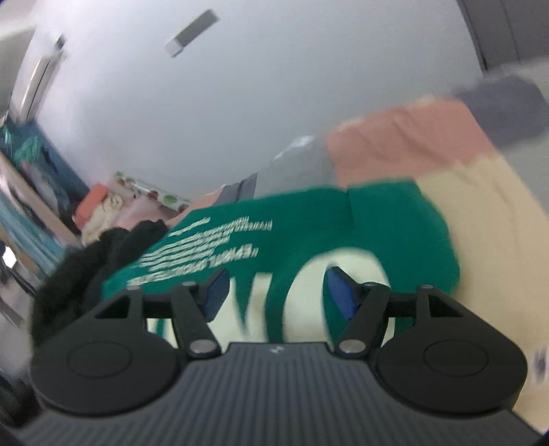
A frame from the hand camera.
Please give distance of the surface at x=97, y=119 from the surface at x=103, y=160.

0.34 m.

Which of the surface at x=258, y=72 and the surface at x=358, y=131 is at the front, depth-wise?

The surface at x=358, y=131.

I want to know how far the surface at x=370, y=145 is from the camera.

0.34 m.

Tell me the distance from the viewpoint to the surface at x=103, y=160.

1.62 m.

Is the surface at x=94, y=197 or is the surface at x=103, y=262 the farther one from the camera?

The surface at x=94, y=197.

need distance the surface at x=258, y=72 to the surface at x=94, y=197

1.47 m.

